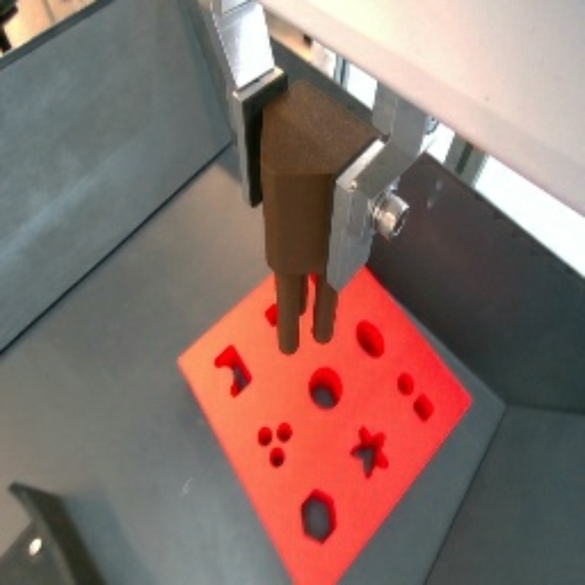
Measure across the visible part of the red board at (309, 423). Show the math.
True span ≈ 22.9 cm
Opposite edges: (240, 478), (419, 336)
Span in the image = √((419 − 240)² + (478 − 336)²) = 228 px
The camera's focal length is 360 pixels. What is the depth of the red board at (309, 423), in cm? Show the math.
Depth = focal length × true span / span in the image = 360 × 22.9 / 228 = 36.2 cm
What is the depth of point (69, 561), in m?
0.323
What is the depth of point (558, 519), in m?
0.325
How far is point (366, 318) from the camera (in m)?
0.418
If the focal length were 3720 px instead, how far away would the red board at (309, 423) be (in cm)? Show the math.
Depth = focal length × true span / span in the image = 3720 × 22.9 / 228 = 373.6 cm
